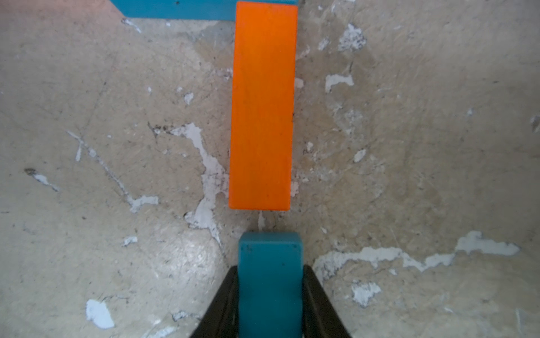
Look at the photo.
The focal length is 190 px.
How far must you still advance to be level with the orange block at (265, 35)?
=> I'd say 40 millimeters.
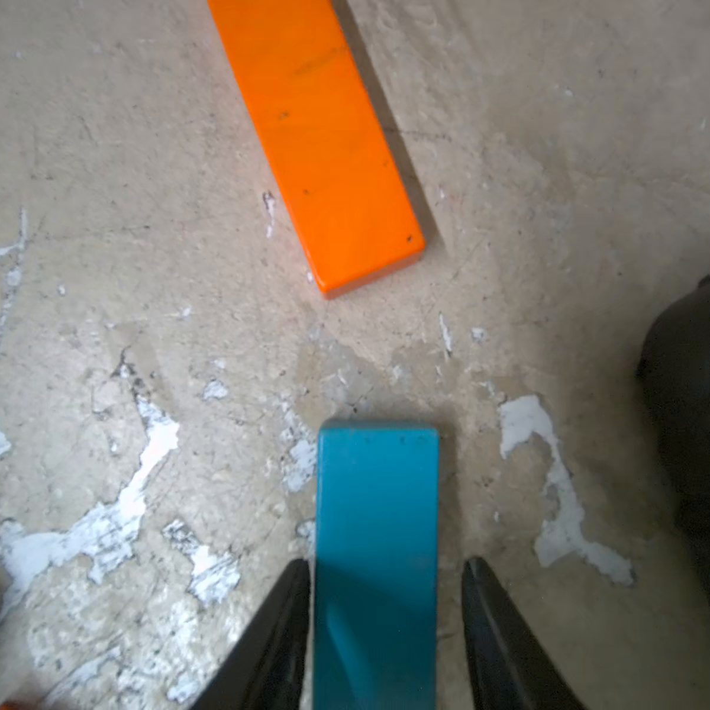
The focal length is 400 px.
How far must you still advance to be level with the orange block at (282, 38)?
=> I'd say 57 millimeters.
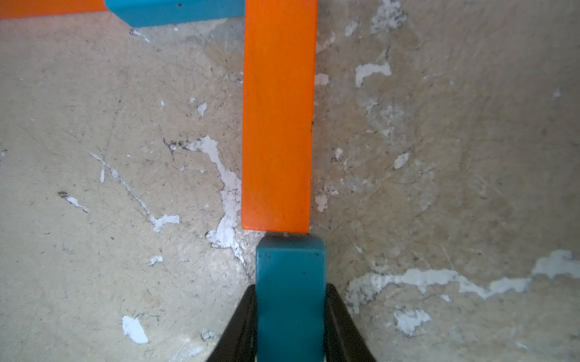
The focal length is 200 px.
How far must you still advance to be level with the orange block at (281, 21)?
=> I'd say 34 millimeters.
